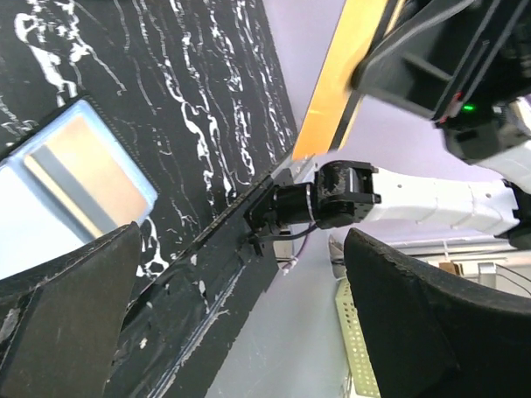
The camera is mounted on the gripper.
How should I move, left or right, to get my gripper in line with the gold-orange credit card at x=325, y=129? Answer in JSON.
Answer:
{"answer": "right"}
